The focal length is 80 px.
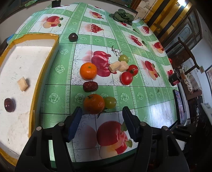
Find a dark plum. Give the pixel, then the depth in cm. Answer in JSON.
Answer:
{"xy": [73, 37], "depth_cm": 19.6}

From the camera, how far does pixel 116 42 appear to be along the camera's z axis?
271mm

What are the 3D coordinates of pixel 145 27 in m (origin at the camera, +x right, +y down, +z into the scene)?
(0.337, -0.454, 0.438)

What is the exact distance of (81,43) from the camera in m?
0.21

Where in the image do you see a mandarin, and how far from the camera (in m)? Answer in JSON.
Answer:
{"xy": [94, 103], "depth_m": 0.125}

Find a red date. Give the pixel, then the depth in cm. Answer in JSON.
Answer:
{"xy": [90, 86], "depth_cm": 15.2}

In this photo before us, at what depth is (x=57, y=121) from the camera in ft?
0.40

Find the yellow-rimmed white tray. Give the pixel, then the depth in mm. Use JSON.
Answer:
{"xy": [44, 66], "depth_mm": 107}

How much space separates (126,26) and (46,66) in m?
0.55

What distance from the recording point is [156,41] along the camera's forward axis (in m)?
0.40

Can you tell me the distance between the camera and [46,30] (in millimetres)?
189

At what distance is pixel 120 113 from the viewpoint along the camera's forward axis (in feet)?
0.54

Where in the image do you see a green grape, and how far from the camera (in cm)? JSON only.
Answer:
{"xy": [110, 102], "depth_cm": 14.6}

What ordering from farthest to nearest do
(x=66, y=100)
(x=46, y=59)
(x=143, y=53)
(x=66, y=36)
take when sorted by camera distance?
(x=143, y=53) → (x=66, y=36) → (x=66, y=100) → (x=46, y=59)

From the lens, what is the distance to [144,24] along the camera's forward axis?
0.43 metres

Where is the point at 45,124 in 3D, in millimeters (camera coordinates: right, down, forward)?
(-103, 68, 110)

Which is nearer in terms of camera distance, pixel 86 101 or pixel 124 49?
pixel 86 101

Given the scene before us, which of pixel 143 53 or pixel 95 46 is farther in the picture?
pixel 143 53

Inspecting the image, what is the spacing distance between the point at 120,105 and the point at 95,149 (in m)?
0.11

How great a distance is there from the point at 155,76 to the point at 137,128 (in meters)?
0.27

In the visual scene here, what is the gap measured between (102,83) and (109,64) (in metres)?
0.06

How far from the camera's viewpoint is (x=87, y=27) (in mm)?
266

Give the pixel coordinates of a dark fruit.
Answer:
(9, 105)
